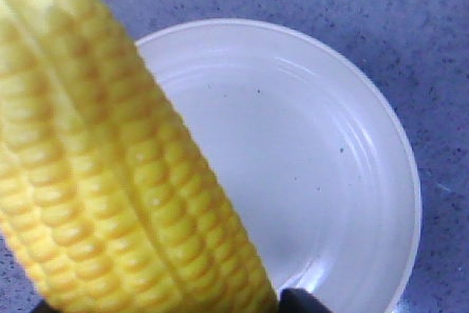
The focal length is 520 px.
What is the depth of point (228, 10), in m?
0.31
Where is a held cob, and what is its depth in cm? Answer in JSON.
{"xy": [91, 177], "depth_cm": 9.1}
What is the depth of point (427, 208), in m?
0.28
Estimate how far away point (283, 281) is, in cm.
28.6
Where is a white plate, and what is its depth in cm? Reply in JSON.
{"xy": [323, 177], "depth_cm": 28.4}
